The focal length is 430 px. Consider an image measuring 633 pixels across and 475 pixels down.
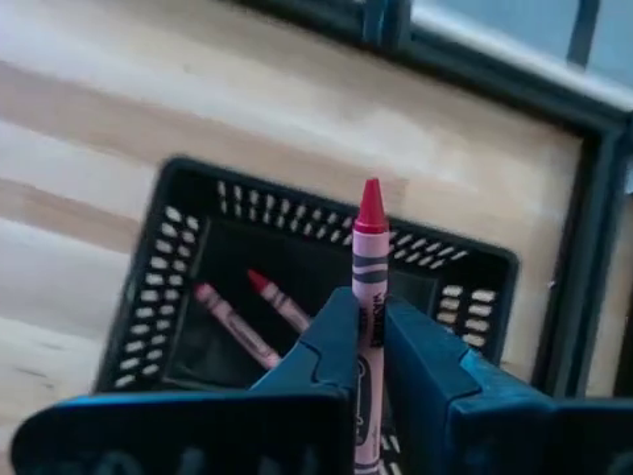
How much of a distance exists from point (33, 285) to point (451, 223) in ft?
0.704

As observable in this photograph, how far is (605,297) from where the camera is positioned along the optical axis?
24.5 cm

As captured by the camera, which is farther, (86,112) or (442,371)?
(86,112)

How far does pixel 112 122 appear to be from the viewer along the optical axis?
0.718 feet

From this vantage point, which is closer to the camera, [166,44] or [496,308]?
[496,308]

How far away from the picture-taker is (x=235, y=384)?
213 millimetres

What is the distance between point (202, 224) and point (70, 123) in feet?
0.268

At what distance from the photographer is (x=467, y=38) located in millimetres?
230

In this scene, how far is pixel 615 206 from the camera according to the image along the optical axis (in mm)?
232

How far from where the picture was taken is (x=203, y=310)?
0.214 m

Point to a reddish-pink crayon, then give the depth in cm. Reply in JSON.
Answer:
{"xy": [368, 251], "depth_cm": 9.5}

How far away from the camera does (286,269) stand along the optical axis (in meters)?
0.221

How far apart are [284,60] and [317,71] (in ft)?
0.062

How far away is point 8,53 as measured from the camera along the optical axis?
21.5cm

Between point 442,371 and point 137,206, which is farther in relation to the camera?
point 137,206

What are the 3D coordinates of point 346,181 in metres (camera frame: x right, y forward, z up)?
(0.016, 0.233, 0.030)

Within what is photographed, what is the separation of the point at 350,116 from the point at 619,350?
0.689ft

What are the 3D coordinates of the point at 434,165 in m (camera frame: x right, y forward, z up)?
(0.067, 0.241, 0.041)
